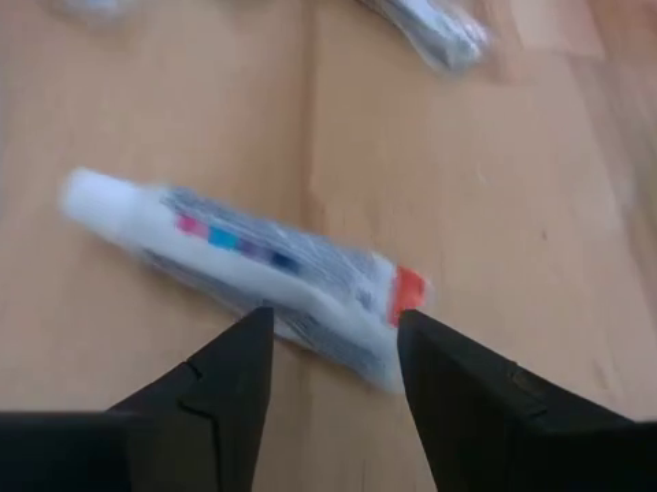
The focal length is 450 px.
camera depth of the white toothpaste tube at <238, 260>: 10.8cm.
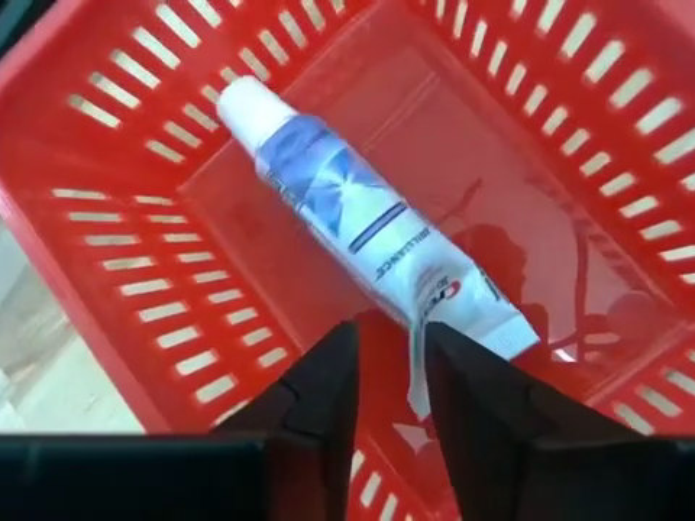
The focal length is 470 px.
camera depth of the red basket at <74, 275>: 8.9cm.
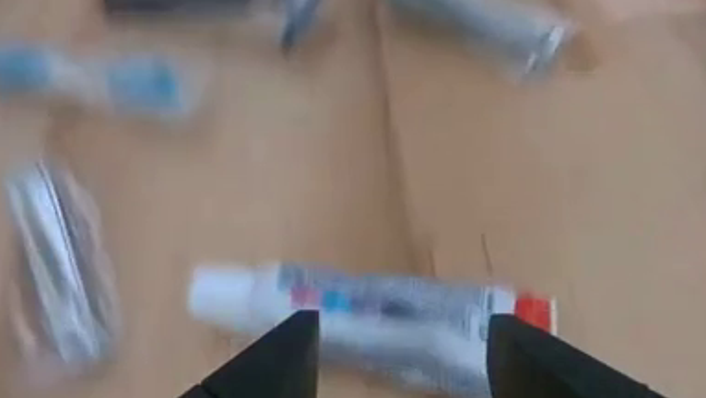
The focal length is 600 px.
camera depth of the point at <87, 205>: 21.6cm.
